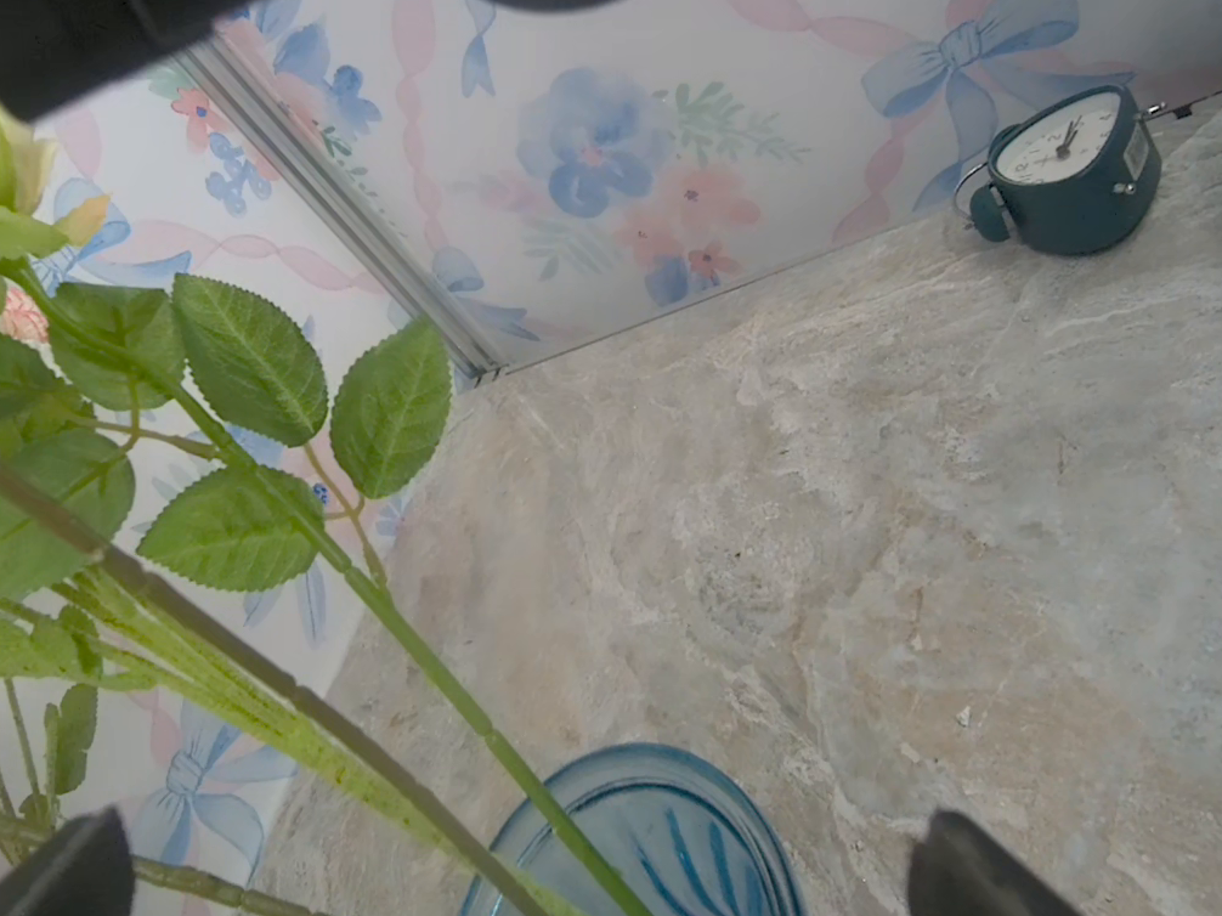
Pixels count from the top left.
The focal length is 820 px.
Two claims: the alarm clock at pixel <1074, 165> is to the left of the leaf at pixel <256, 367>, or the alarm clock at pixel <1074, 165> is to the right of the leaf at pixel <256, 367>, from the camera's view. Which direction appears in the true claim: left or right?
Right
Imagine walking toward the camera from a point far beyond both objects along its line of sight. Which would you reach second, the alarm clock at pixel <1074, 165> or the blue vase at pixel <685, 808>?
The blue vase
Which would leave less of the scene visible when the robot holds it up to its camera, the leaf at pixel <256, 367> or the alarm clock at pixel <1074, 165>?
The alarm clock
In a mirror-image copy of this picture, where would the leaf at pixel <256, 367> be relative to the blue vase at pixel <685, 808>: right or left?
Right
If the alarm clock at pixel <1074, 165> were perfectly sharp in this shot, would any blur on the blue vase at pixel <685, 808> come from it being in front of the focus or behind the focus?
In front of the focus
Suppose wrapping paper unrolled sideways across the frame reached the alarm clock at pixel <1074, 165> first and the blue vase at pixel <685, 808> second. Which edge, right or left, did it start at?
Right
